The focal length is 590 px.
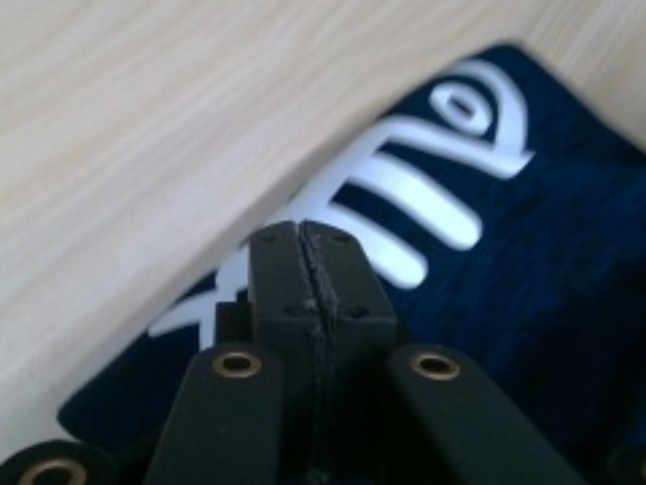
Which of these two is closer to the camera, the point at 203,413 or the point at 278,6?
the point at 203,413

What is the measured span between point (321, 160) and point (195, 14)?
3.45 inches

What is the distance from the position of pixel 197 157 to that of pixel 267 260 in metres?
0.123

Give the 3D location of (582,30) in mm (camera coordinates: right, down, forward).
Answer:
(127, -105, 305)

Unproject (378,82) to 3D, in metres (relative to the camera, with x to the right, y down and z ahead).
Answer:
(0.023, -0.068, 0.253)

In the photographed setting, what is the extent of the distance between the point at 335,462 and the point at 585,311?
144 mm

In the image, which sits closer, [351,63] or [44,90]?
[44,90]

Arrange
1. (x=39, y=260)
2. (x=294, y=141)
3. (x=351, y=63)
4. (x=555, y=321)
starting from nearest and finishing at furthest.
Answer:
(x=39, y=260) < (x=555, y=321) < (x=294, y=141) < (x=351, y=63)

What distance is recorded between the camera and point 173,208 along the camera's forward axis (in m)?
0.200

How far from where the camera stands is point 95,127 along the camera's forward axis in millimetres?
207

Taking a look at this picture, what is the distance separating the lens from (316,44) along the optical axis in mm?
255

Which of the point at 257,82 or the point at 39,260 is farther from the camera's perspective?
the point at 257,82

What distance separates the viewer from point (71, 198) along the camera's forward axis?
0.629 feet

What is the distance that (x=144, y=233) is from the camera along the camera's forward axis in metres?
0.193

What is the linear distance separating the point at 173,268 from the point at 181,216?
2.0 centimetres

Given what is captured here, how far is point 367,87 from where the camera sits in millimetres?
250

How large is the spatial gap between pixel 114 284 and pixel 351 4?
0.172m

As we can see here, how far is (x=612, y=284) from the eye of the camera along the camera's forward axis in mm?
205

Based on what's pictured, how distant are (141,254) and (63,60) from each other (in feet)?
0.296

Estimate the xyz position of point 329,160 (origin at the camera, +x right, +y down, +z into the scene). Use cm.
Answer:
(0.2, -3.2, 22.7)

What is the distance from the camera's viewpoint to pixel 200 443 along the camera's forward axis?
0.193 ft

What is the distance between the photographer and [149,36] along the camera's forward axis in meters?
0.234

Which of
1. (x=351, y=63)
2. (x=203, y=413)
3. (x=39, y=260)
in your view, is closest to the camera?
(x=203, y=413)
